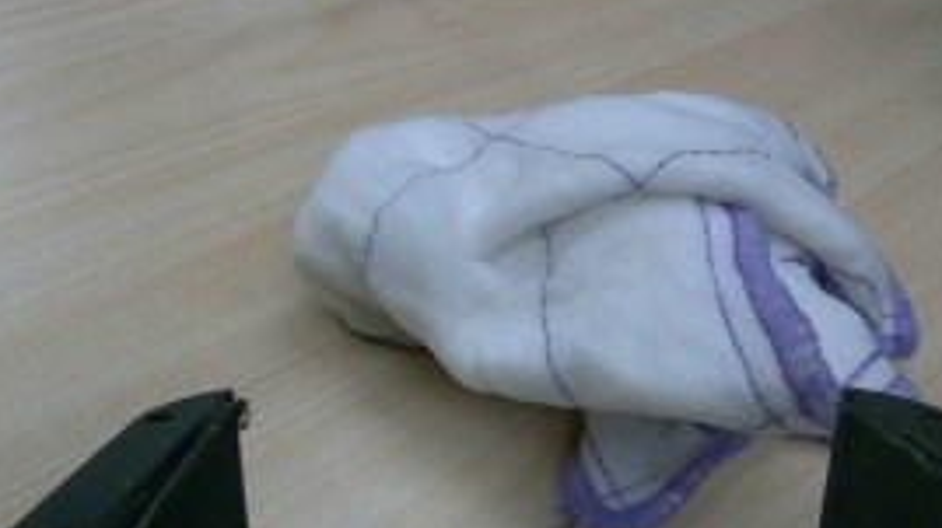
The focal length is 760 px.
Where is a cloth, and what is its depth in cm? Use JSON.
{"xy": [607, 243], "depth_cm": 14.5}
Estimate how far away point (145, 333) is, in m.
0.163
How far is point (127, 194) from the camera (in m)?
0.185
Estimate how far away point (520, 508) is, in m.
0.156
